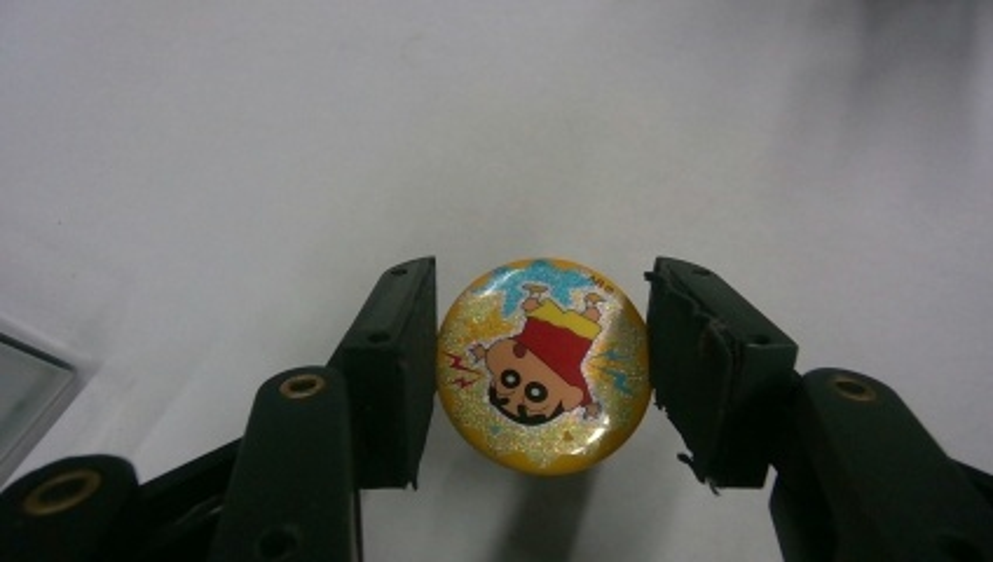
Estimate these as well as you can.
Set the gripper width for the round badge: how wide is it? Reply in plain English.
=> Somewhere near 3.7 centimetres.
